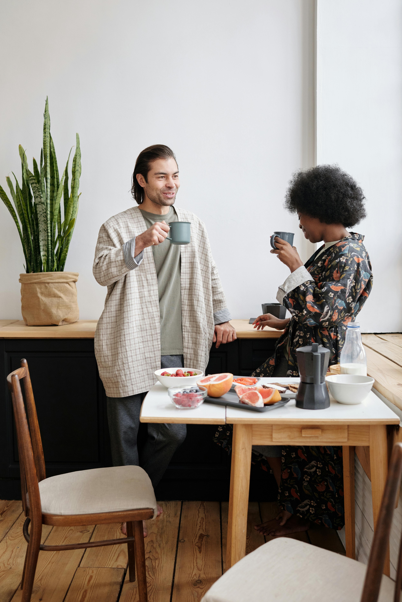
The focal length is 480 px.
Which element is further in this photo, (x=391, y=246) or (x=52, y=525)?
(x=391, y=246)

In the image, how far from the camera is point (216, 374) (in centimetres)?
201

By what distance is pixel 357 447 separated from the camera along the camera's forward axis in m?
1.96

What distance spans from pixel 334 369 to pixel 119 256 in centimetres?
104

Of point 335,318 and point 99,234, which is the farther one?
point 99,234

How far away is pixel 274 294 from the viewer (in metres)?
3.02

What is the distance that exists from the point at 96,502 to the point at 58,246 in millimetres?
1610

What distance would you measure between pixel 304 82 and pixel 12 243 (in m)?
2.07

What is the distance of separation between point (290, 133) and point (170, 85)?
31.3 inches

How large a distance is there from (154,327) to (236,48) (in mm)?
1816

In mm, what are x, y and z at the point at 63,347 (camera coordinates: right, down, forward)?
(-752, 256, 2621)

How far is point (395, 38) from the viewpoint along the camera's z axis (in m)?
2.77

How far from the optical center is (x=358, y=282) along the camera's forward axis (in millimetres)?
1918

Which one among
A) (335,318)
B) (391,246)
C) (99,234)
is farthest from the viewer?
(391,246)

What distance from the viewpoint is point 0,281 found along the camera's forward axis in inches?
120

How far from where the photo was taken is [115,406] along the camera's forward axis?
2.34 metres

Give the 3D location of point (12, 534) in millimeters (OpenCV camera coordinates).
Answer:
(-905, 1122, 2301)

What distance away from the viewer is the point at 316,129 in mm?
2824

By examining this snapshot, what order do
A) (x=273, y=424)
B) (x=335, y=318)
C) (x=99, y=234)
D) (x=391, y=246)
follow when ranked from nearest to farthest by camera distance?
1. (x=273, y=424)
2. (x=335, y=318)
3. (x=99, y=234)
4. (x=391, y=246)

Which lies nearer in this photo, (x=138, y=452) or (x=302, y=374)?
(x=302, y=374)

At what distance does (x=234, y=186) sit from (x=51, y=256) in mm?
1180

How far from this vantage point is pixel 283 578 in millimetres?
1156

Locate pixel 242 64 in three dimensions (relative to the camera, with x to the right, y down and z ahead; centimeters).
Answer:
(25, -144, 292)
